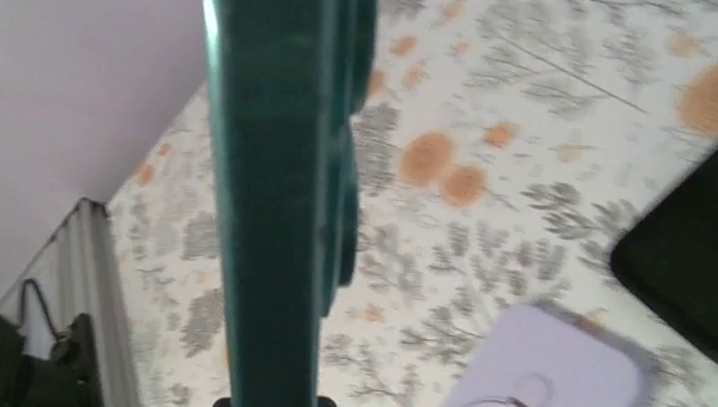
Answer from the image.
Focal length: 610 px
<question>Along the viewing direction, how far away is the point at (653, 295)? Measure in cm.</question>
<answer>28.9</answer>
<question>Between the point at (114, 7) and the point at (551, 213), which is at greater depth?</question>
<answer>point at (114, 7)</answer>
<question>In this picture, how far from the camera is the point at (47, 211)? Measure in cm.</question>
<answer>76.5</answer>
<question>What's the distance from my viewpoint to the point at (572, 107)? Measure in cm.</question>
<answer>36.8</answer>
